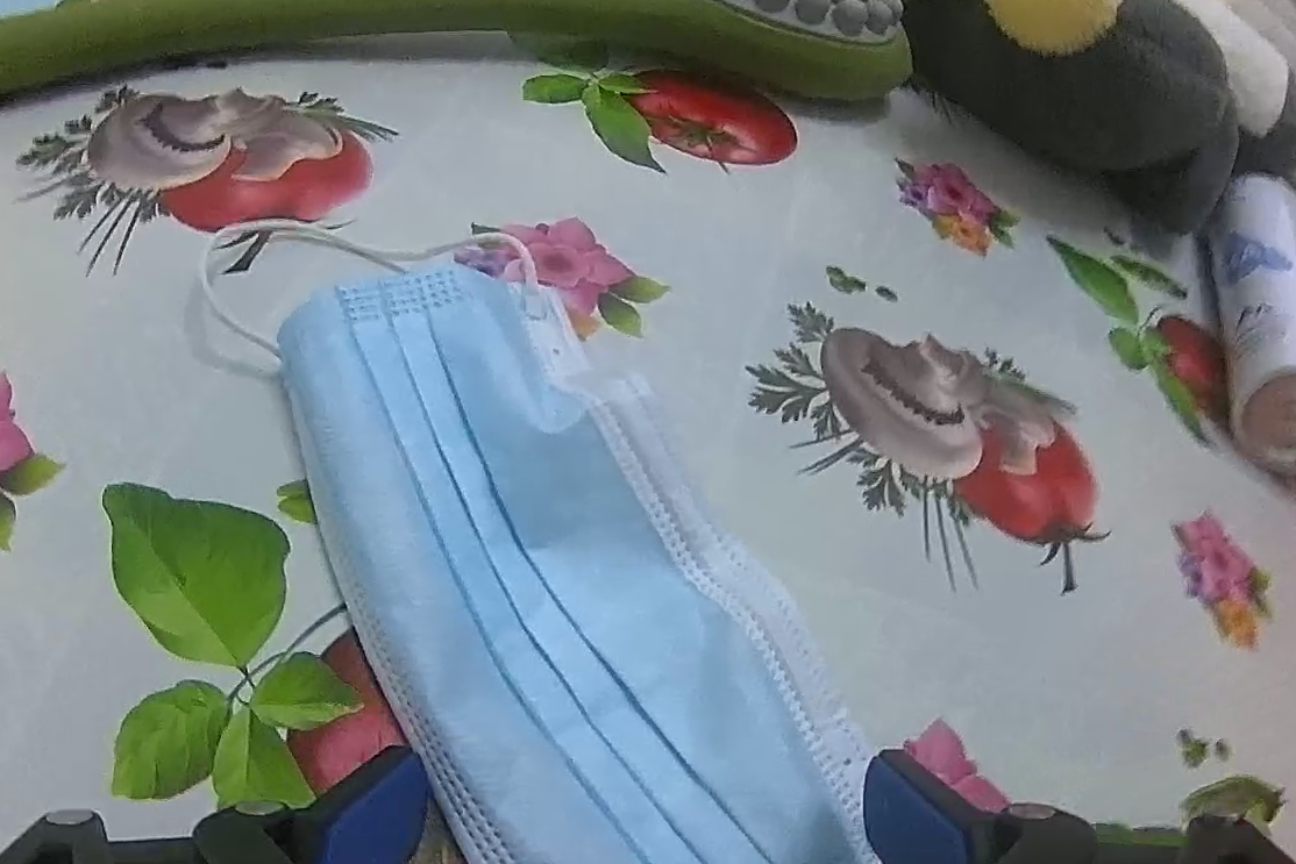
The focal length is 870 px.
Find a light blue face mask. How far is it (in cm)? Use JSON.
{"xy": [626, 726], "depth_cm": 16.8}
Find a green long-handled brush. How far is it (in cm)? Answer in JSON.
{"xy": [762, 7], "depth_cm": 29.0}
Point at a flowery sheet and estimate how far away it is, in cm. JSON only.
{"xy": [924, 369], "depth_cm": 26.5}
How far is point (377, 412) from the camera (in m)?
0.181
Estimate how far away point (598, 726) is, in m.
0.167
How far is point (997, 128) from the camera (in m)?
0.364
